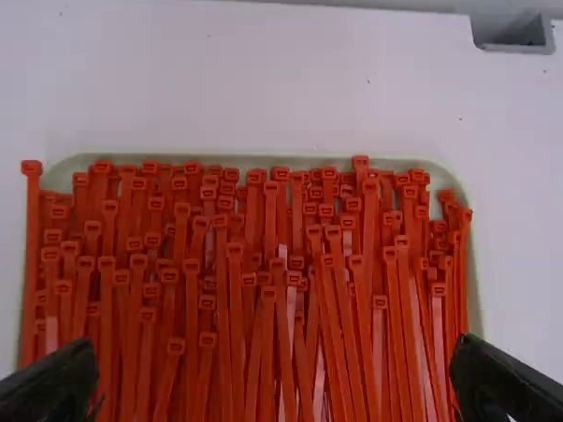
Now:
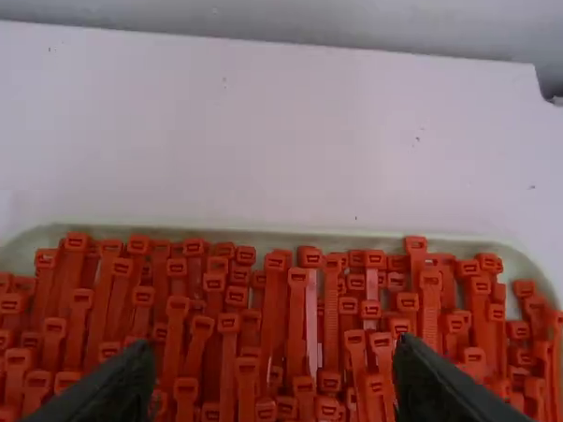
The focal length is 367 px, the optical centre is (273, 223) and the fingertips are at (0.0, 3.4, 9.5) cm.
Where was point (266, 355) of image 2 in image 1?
[249, 244]
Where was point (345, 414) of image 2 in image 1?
[307, 282]
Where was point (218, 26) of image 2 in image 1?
out of view
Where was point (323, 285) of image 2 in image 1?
[290, 194]
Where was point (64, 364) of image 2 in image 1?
[102, 252]
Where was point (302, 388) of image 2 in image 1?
[275, 265]
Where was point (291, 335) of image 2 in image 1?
[267, 230]
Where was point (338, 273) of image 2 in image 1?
[301, 185]
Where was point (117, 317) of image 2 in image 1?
[138, 220]
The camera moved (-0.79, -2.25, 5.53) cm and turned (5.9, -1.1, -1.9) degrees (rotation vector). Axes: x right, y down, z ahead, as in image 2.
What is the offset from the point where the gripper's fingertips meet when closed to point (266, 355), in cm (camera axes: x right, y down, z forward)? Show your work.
Same point in image 1: (249, 244)
Lens distortion: small
Corrected for the turn = (249, 244) rotated by (-5.9, 1.1, 1.9) degrees = (255, 282)
Shift in y = 282 - 355 = -73 px
Pixels from centre = 282 - 223 = 59 px
Depth = (focal length * move down - pixels from centre * move ahead) / shift = (367 * (-2.25) - 59 * 5.53) / (-73) = (-825.75 - 326.27) / (-73) = -1152.02 / (-73) = 15.8 cm
Right of the camera = (x - centre x) * depth / focal length = (266 - 273) * 15.8 / 367 = -0.3 cm
Down from the camera = (y - centre y) * depth / focal length = (355 - 223) * 15.8 / 367 = 5.7 cm
From the fingertips = (right, down, depth) - fingertips = (-0.3, 5.7, 15.8) - (0.0, 3.4, 9.5) = (-0.3, 2.3, 6.3) cm
Is that point where the fingertips would close? no
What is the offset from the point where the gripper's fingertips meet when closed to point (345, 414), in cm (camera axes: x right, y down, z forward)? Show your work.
Same point in image 1: (307, 282)
Lens distortion: small
Corrected for the turn = (307, 282) rotated by (-5.9, 1.1, 1.9) degrees = (312, 323)
Shift in y = 323 - 414 = -91 px
Pixels from centre = 323 - 223 = 100 px
Depth = (focal length * move down - pixels from centre * move ahead) / shift = (367 * (-2.25) - 100 * 5.53) / (-91) = (-825.75 - 553) / (-91) = -1378.75 / (-91) = 15.2 cm
Right of the camera = (x - centre x) * depth / focal length = (345 - 273) * 15.2 / 367 = 3.0 cm
Down from the camera = (y - centre y) * depth / focal length = (414 - 223) * 15.2 / 367 = 7.9 cm
From the fingertips = (right, down, depth) - fingertips = (3.0, 7.9, 15.2) - (0.0, 3.4, 9.5) = (3.0, 4.5, 5.7) cm
Is that point where the fingertips would close? no
